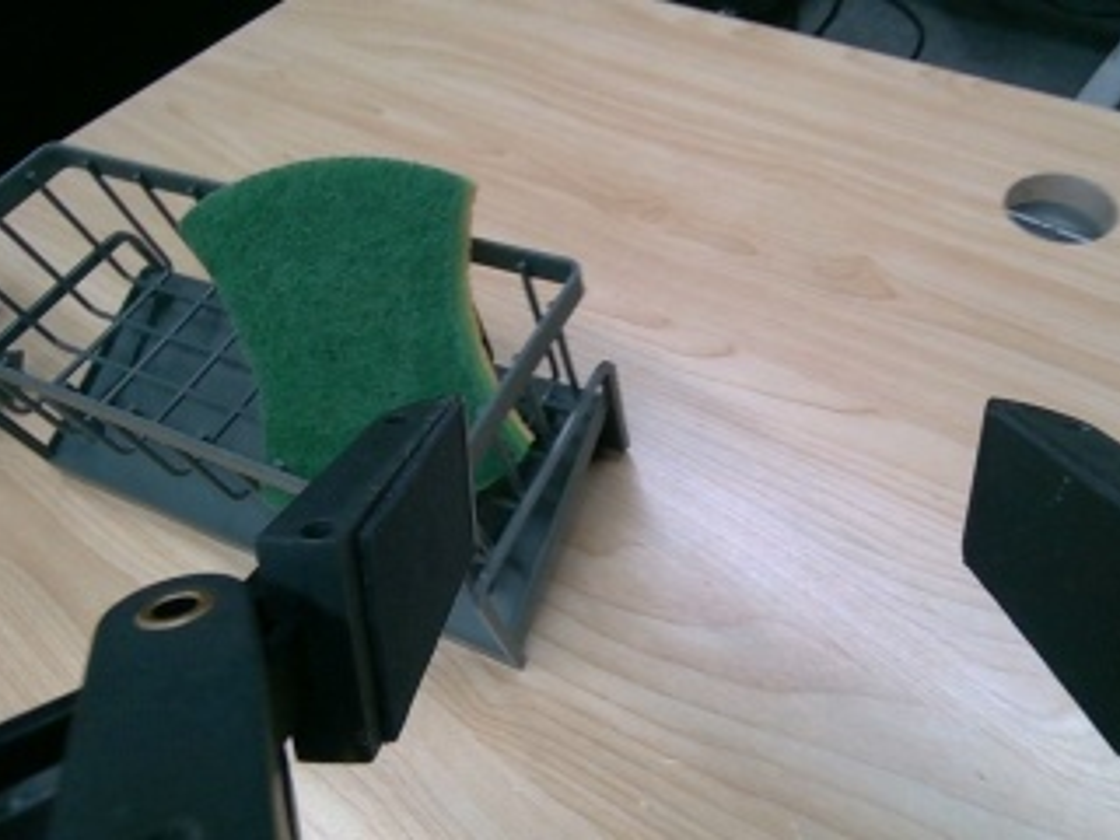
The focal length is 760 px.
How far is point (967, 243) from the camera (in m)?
0.349
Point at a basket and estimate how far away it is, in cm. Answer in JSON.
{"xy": [22, 376], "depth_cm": 22.6}
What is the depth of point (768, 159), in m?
0.396
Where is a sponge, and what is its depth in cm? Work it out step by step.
Position in the image: (344, 316)
Edge pixels: (243, 340), (466, 256)
Apparent span = √((466 − 243)² + (340 − 256)²) = 238 px
Real span ≈ 6.5 cm
Depth = focal length × real span / apparent span = 760 × 6.5 / 238 = 20.8 cm
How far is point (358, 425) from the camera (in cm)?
21.4
